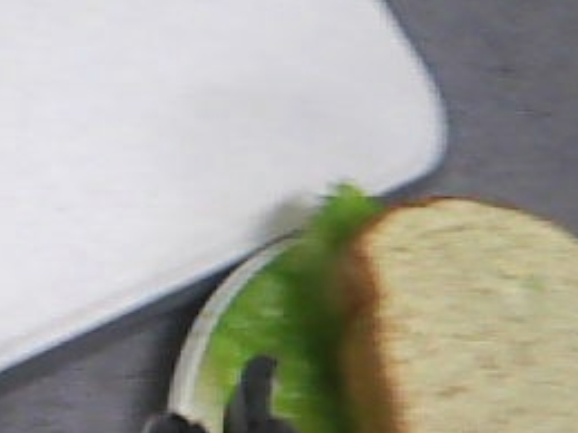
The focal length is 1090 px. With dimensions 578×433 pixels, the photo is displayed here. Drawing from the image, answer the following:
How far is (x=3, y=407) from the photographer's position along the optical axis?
27.7cm

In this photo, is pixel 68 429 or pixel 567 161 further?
pixel 567 161

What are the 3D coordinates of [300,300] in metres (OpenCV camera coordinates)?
(0.003, 0.024, 0.315)

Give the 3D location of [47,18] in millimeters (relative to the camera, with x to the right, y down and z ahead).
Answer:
(-74, -60, 334)

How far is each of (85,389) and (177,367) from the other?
0.027 metres

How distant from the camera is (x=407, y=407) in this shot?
277 millimetres

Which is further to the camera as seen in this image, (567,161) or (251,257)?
(567,161)

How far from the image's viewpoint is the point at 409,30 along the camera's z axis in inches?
18.09

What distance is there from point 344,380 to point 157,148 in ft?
0.310

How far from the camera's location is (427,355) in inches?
11.41

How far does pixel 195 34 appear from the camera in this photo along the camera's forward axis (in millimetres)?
370

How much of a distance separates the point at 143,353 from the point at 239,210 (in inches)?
2.43

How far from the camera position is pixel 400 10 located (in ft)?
1.515

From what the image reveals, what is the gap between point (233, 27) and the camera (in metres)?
0.383

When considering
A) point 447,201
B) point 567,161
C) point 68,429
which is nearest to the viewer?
point 68,429

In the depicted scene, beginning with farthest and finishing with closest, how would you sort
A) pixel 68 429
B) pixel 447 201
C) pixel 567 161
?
pixel 567 161, pixel 447 201, pixel 68 429

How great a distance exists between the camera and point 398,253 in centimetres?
30.0

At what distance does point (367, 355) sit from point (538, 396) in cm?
5.4

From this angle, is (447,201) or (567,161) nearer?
(447,201)

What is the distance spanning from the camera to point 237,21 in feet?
1.267

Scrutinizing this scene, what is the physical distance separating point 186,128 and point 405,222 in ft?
0.270

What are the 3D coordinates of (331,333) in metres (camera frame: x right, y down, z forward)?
(0.012, 0.033, 0.310)
